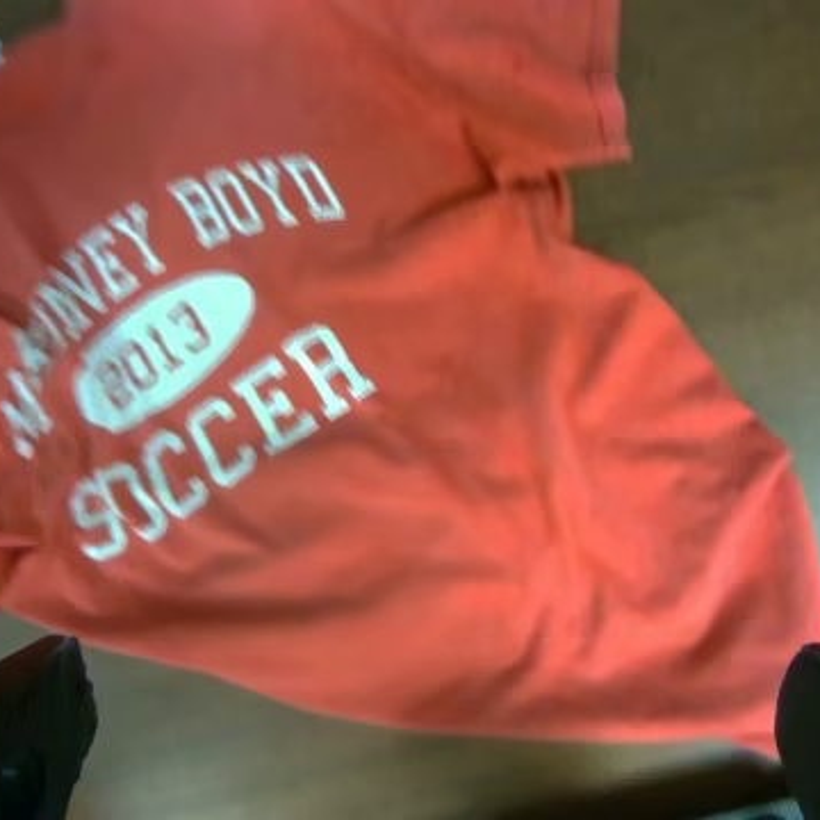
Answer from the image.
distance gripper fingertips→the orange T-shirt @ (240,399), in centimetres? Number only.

38

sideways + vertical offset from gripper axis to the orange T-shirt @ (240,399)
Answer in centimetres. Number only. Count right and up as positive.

(-12, -11)

